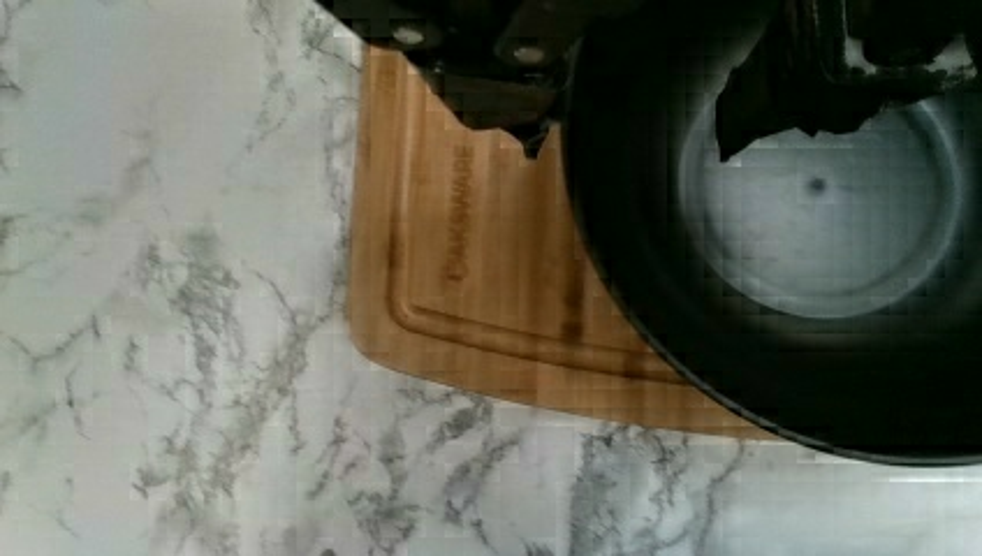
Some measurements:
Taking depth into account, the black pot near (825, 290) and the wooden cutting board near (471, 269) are 121 mm apart.
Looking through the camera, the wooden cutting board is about 254 mm away.
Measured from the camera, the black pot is 242 mm away.
